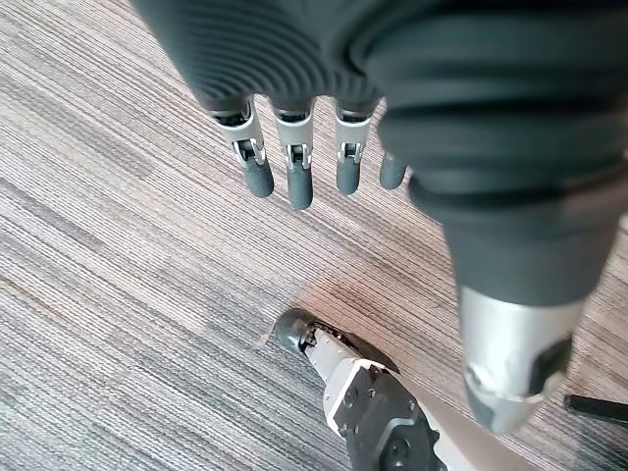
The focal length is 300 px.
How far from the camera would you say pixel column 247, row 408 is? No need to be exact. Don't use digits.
forty-five centimetres
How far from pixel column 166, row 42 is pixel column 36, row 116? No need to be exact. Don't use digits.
sixty-four centimetres
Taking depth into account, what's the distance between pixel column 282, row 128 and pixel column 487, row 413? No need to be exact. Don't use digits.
thirteen centimetres
